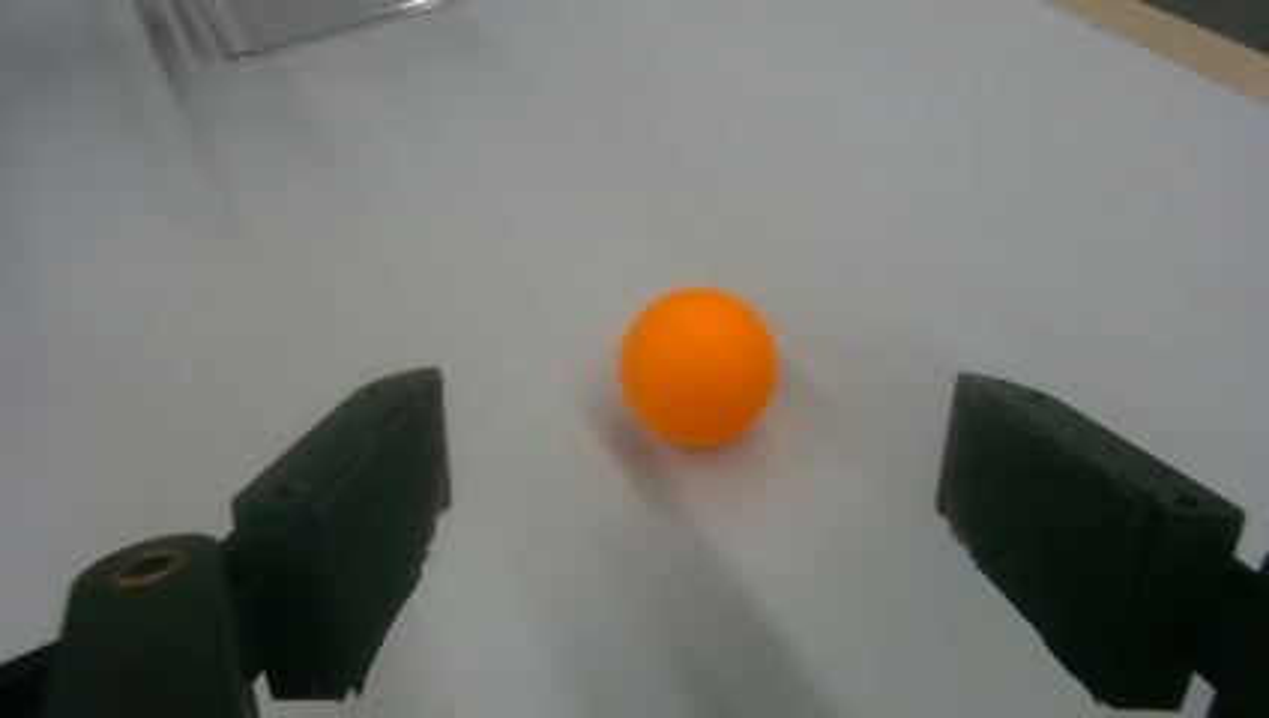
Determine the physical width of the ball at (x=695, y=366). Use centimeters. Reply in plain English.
The width of the ball at (x=695, y=366) is 3.8 cm.
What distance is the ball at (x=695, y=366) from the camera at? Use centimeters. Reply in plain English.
The ball at (x=695, y=366) lies at roughly 15.1 cm from the camera.
